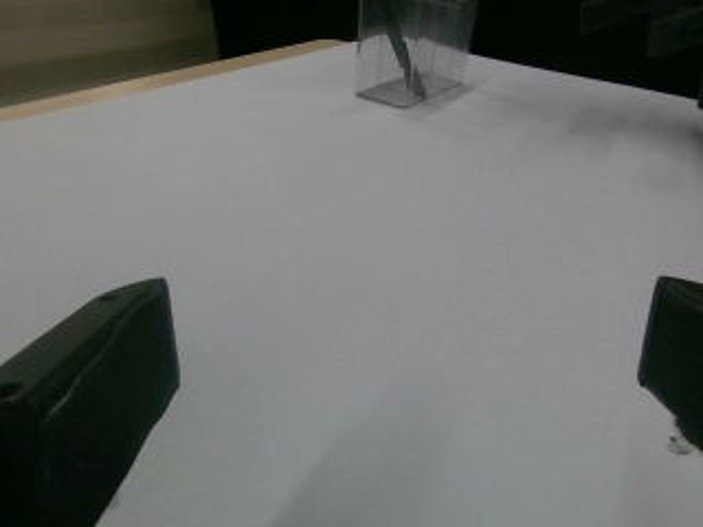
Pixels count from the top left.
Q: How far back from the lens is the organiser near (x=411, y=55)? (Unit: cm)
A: 41.3 centimetres
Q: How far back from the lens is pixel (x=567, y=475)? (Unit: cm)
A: 15.4 centimetres
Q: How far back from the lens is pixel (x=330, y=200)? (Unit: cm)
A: 29.2 centimetres
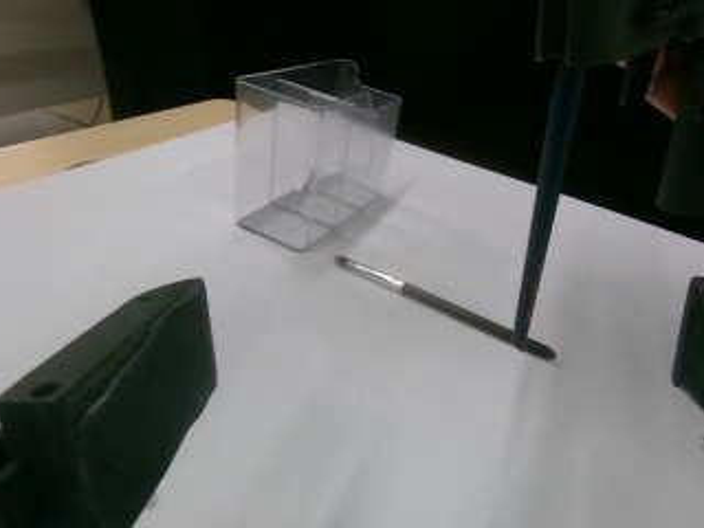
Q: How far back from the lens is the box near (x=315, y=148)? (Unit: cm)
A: 28.8 centimetres
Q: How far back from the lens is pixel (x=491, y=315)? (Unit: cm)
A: 29.9 centimetres
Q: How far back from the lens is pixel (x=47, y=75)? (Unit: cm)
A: 137.2 centimetres
